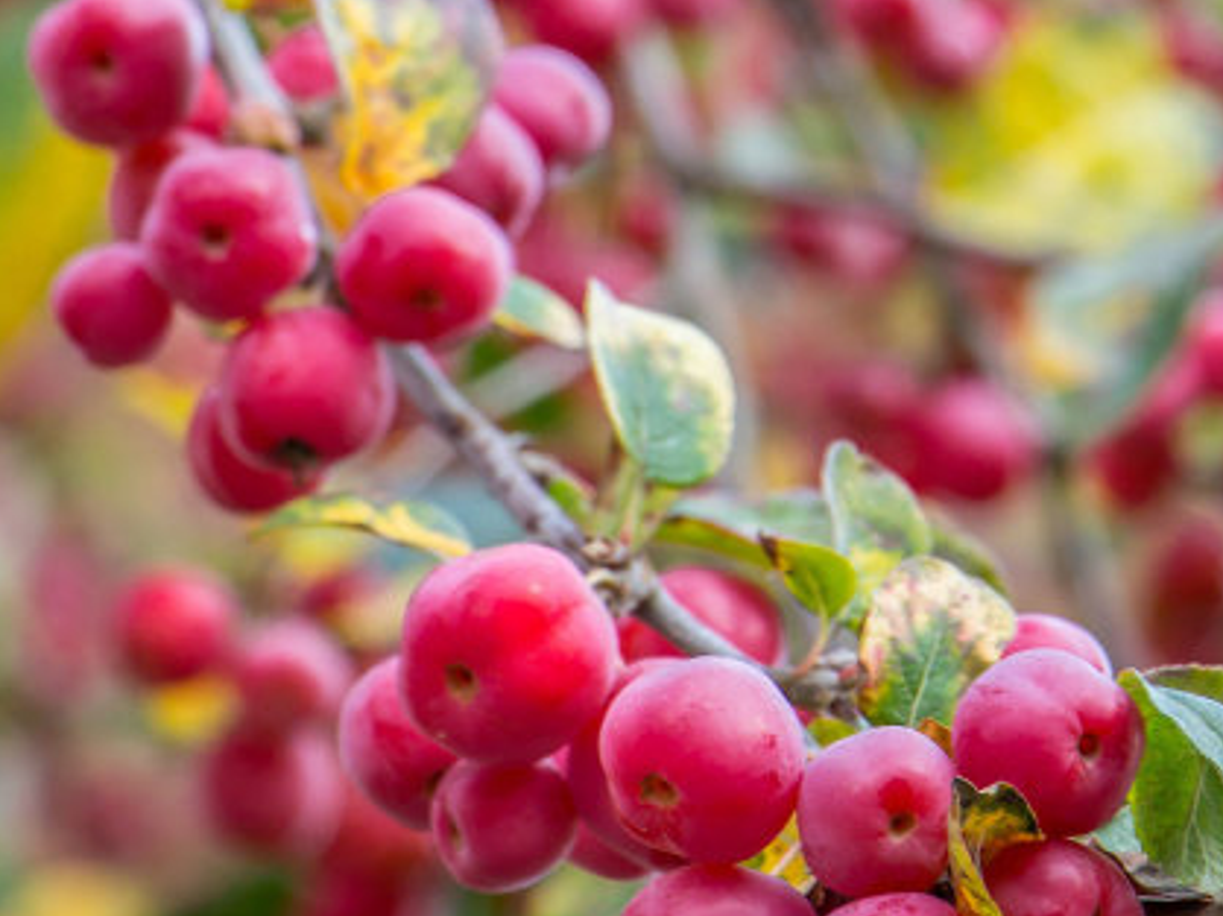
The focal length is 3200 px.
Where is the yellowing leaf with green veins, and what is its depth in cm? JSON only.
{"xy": [373, 522], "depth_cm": 34.6}
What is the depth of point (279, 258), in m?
0.35
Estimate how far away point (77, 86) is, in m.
0.36
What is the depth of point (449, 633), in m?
0.32
